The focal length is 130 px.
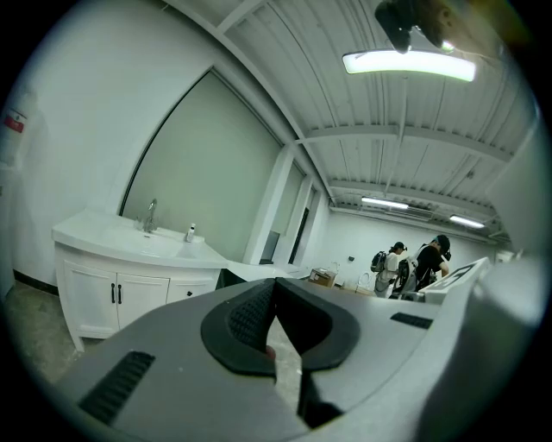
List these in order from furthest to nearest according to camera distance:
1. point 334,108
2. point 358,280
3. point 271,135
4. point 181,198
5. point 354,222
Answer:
point 354,222 → point 358,280 → point 271,135 → point 334,108 → point 181,198

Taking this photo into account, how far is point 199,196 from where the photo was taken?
1.162 meters

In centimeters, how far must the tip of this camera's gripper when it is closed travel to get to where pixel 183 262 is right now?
69.7

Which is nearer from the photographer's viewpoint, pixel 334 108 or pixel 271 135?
pixel 334 108

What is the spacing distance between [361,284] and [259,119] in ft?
14.643

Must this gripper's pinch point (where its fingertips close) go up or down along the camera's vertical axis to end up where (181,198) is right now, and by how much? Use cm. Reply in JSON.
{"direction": "up", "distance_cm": 23.3}

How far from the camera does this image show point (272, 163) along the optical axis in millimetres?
1878

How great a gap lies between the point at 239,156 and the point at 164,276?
4.523ft

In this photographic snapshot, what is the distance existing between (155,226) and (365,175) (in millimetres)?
3424

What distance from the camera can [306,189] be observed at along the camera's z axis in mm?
2645

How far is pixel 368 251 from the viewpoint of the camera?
11.038 feet

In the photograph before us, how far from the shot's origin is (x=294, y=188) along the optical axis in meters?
2.518

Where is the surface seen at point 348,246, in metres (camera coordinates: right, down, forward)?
(2.308, 0.865, 3.671)

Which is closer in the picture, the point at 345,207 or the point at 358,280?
the point at 358,280

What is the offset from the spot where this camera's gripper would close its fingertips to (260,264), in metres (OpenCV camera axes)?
(-0.253, 0.776, 2.151)

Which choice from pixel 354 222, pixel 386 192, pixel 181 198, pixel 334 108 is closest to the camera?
pixel 181 198

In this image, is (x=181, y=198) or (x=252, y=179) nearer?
(x=181, y=198)

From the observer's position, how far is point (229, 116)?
1.189m

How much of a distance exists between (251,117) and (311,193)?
234.3cm

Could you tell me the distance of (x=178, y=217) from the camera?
1039 mm

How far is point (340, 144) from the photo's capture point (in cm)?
190.3

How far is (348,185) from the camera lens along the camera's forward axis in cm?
284.2

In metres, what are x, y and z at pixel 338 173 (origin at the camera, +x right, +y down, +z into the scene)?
(1.493, -1.045, 2.768)

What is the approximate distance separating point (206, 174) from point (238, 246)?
967mm

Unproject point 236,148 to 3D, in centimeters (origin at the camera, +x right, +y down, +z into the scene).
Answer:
(-43.8, -81.0, 137.2)

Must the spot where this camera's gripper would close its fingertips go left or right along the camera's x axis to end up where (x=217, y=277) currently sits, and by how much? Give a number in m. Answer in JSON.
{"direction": "left", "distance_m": 0.398}

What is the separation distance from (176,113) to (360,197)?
418.4cm
